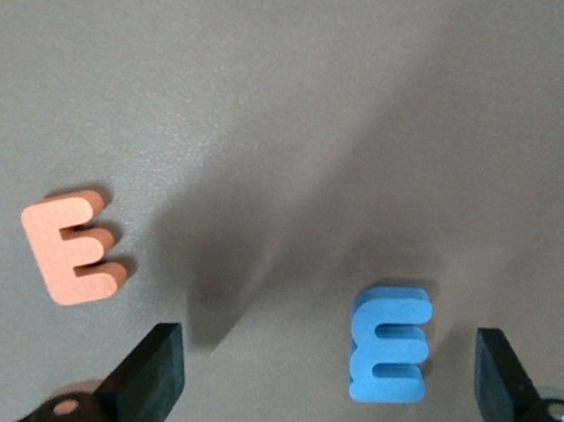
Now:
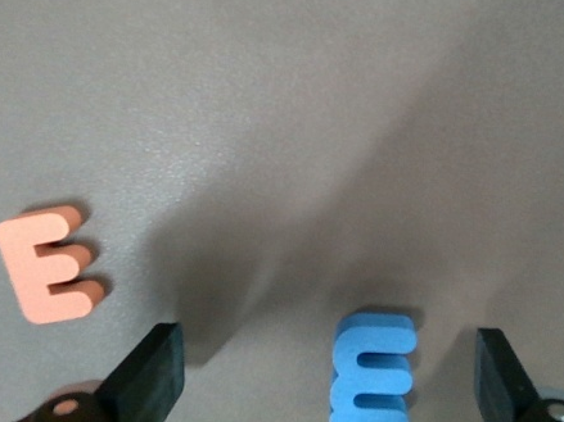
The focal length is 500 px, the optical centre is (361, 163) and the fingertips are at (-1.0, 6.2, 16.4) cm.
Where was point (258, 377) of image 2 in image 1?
[279, 351]
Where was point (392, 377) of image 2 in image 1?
[408, 347]
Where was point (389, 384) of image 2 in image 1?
[406, 353]
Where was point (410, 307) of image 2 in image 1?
[424, 279]
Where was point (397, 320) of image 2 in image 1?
[413, 291]
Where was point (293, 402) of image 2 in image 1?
[313, 373]
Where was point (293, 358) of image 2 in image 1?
[312, 332]
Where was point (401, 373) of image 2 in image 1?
[417, 343]
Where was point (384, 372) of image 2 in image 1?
[401, 342]
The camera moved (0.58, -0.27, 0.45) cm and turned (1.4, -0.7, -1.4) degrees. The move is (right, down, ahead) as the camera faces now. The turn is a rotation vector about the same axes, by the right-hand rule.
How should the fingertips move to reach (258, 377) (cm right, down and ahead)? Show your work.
In image 1: (279, 351)
Lens distortion: small
Without the rotation = (279, 351) rotated by (-1.4, 0.7, 1.4) degrees = (280, 363)
Shift in x = 280 - 258 = 22 px
Pixels from centre = 280 - 361 = -81 px
Depth = (focal length * move right - pixels from centre * move ahead) / shift = (500 * 0.58 - (-81) * 0.45) / 22 = (290 - (-36.45)) / 22 = 326.45 / 22 = 14.8 cm
Right of the camera = (x - centre x) * depth / focal length = (258 - 361) * 14.8 / 500 = -3.0 cm
Down from the camera = (y - centre y) * depth / focal length = (377 - 163) * 14.8 / 500 = 6.3 cm
From the fingertips = (right, down, depth) - fingertips = (-3.0, 6.3, 14.8) - (-1.0, 6.2, 16.4) = (-2.0, 0.1, -1.6) cm
Between the fingers? maybe
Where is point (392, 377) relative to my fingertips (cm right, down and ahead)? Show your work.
In image 1: (408, 347)
Lens distortion: small
Without the rotation = (408, 347) rotated by (-1.4, 0.7, 1.4) degrees = (410, 362)
Shift in x = 410 - 392 = 18 px
Pixels from centre = 410 - 361 = 49 px
Depth = (focal length * move right - pixels from centre * move ahead) / shift = (500 * 0.58 - 49 * 0.45) / 18 = (290 - 22.05) / 18 = 267.95 / 18 = 14.9 cm
Right of the camera = (x - centre x) * depth / focal length = (392 - 361) * 14.9 / 500 = 0.9 cm
Down from the camera = (y - centre y) * depth / focal length = (377 - 163) * 14.9 / 500 = 6.4 cm
From the fingertips = (right, down, depth) - fingertips = (0.9, 6.4, 14.9) - (-1.0, 6.2, 16.4) = (1.9, 0.2, -1.5) cm
Between the fingers? yes
